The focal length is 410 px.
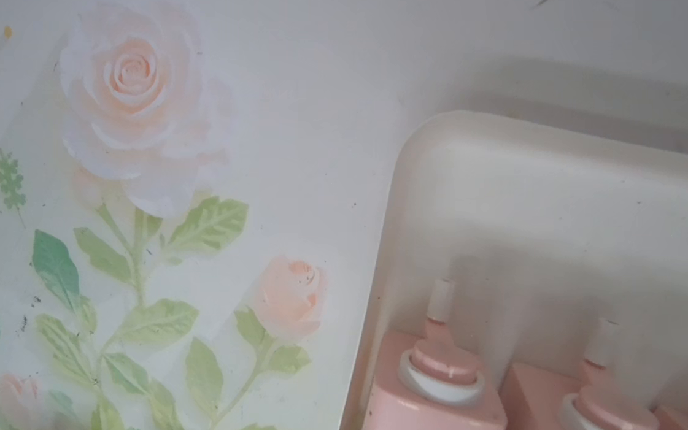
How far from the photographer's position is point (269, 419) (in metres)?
0.249

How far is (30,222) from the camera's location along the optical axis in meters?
0.267

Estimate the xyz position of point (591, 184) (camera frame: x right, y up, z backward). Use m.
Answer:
(0.121, 0.012, -0.211)

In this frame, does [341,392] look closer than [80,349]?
Yes

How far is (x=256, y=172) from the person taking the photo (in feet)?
0.787

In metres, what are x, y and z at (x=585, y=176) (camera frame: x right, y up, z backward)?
(0.118, 0.016, -0.211)

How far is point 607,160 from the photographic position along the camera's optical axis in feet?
0.666

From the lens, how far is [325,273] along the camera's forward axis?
23.7cm

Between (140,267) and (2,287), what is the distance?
0.366 feet

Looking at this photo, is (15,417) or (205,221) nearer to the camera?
(205,221)

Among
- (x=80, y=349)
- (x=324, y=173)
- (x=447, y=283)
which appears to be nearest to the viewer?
(x=447, y=283)

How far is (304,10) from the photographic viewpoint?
23.0cm

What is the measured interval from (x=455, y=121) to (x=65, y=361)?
28.9 centimetres

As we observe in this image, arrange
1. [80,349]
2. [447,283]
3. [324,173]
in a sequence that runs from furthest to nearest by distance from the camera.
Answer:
[80,349] → [324,173] → [447,283]

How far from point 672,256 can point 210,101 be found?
0.252 metres

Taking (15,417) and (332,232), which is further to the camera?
(15,417)

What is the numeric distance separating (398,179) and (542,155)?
0.253 ft

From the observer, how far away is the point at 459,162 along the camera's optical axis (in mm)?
219

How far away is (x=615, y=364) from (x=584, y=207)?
7.8cm

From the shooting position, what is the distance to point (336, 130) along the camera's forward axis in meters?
0.231

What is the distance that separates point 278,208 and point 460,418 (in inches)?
5.58

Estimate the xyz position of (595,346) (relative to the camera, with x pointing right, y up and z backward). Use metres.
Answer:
(0.121, -0.060, -0.198)

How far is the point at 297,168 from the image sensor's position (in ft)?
0.773
